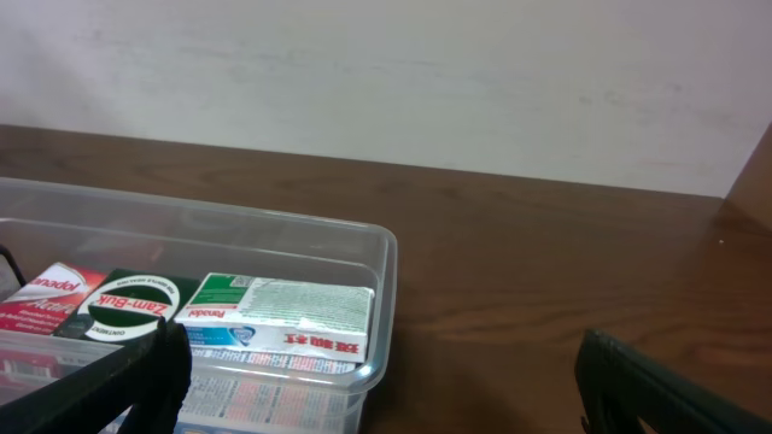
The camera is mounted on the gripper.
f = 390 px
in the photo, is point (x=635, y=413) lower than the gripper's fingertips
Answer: Yes
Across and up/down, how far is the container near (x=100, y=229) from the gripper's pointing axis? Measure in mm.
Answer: Left 214 millimetres; down 60 millimetres
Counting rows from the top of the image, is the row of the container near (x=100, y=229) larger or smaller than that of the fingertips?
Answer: Smaller
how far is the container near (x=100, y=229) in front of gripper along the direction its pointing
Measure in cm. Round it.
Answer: 19 centimetres
